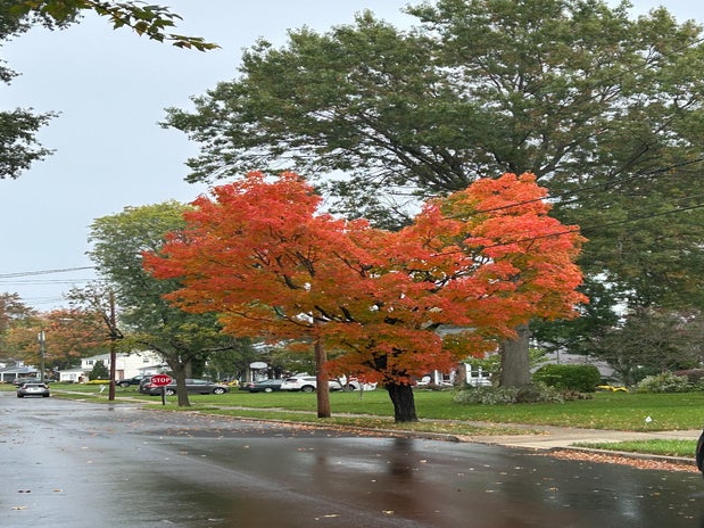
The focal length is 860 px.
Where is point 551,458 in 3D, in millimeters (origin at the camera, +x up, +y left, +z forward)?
(-3652, -3748, 16058)

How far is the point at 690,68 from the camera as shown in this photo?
92.5ft

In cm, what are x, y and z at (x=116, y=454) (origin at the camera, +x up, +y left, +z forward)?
(-375, 464, 1696)

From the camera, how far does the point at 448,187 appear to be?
3431cm

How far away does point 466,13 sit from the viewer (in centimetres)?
3082

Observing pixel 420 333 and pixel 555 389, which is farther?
pixel 555 389

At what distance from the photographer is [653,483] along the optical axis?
1227cm

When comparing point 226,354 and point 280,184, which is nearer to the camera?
point 280,184

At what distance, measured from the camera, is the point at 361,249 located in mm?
23406

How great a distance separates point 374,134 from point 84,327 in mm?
31702

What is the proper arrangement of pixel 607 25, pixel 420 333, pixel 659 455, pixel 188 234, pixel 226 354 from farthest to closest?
pixel 226 354 → pixel 188 234 → pixel 607 25 → pixel 420 333 → pixel 659 455

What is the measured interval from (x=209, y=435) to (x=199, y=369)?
56.7 m

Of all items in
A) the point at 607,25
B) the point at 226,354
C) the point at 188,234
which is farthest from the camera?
the point at 226,354

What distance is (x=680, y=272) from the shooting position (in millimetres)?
31156

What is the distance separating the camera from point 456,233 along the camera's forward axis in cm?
2368

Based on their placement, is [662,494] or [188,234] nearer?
[662,494]

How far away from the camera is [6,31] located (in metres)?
20.4

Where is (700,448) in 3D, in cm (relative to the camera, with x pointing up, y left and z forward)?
(-241, -454, 1109)

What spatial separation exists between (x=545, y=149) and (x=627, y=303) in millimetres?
18852

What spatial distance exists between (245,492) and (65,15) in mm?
7348

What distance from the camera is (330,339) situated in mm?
24406

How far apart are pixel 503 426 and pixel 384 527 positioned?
1515cm

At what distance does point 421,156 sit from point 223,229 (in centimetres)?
1124
